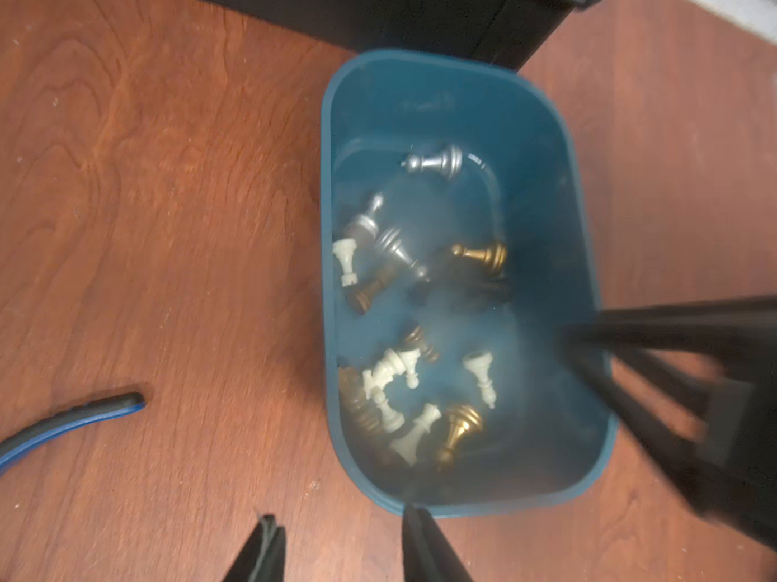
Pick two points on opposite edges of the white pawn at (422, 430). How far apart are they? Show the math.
Real size ≈ 3.7 cm
Edge pixels: (400, 456), (439, 412)
Size in the image = √((439 - 400)² + (456 - 412)²) = 59 px
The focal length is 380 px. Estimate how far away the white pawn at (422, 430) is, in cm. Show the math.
Depth = focal length × real size / size in the image = 380 × 3.7 / 59 = 23.8 cm
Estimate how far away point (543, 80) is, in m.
0.333
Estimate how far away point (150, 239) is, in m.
0.237
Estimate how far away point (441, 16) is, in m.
0.257
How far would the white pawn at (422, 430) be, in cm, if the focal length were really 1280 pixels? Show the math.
Depth = focal length × real size / size in the image = 1280 × 3.7 / 59 = 80.3 cm
